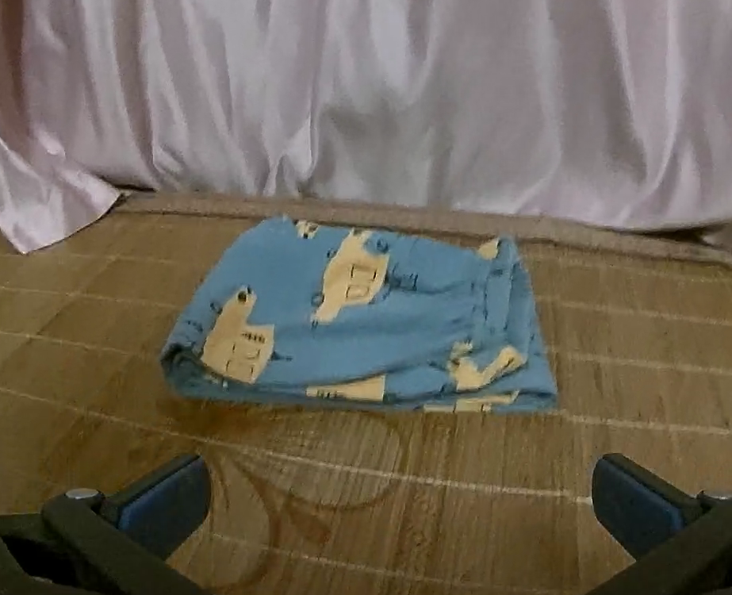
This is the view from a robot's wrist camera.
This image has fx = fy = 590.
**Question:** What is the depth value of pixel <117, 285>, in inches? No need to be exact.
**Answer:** 18 in

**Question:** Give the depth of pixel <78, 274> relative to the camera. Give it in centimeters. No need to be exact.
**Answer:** 48 cm

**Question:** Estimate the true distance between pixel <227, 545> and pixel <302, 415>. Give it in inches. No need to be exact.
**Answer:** 4 in

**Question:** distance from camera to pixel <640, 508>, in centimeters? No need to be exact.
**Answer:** 10 cm

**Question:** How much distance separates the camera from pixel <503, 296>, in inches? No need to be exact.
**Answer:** 14 in

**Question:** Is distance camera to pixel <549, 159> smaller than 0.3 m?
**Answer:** no

